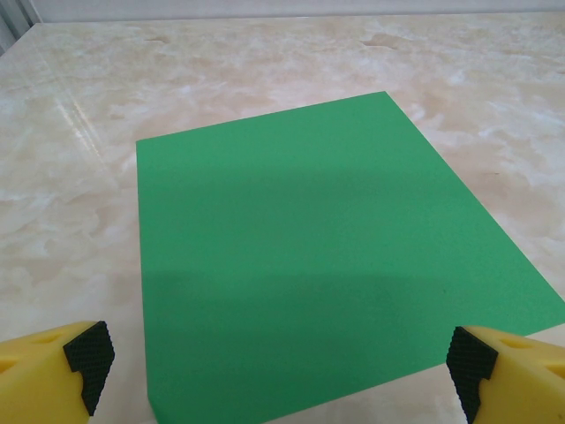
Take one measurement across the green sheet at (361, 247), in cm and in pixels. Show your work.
Physical size ≈ 19.1 cm
Edges: (143, 293), (494, 220)
Size in pixels = √((494 − 143)² + (293 − 220)²) = 359 px
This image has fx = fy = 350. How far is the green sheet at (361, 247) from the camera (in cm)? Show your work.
Distance = focal length × physical size ÷ size in pixels = 350 × 19.1 ÷ 359 = 18.6 cm
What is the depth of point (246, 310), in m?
0.164
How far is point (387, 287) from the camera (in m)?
0.169
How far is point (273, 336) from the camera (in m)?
0.156
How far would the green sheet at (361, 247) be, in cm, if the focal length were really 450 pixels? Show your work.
Distance = focal length × physical size ÷ size in pixels = 450 × 19.1 ÷ 359 = 23.9 cm
